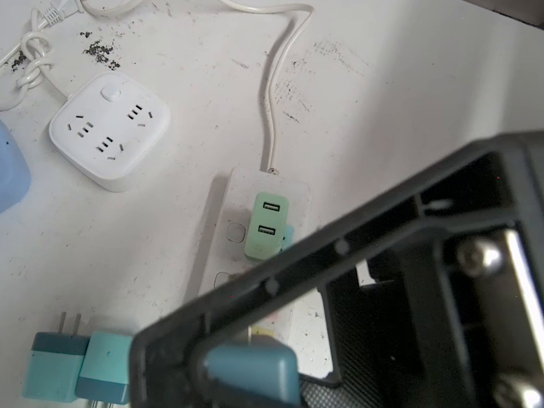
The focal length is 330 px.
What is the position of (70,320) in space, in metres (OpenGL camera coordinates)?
(-0.177, -0.096, -0.272)

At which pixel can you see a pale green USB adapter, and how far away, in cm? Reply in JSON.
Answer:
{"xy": [267, 226], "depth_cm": 24.7}

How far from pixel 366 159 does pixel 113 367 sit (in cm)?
29.9

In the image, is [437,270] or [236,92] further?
[236,92]

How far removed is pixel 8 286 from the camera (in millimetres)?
273

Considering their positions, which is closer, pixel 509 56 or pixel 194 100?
pixel 194 100

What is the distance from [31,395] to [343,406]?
24.3 centimetres

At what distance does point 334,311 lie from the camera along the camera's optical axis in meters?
0.13

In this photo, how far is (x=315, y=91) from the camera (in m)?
0.39

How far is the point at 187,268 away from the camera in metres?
0.30

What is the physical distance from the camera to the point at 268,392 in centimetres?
6.8

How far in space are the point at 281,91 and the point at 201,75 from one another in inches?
3.63

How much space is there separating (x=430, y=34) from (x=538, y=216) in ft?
1.48

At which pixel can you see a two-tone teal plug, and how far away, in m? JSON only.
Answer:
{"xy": [250, 375], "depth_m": 0.068}

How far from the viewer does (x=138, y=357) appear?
6.3cm

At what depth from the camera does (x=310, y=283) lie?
0.215 feet

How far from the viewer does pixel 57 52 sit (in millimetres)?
366

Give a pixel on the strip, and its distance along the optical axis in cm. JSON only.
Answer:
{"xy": [237, 185], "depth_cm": 30.4}

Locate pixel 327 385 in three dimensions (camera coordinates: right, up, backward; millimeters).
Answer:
(19, -60, -119)

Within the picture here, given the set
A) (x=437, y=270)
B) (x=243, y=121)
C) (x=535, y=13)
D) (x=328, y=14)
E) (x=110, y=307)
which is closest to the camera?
(x=437, y=270)
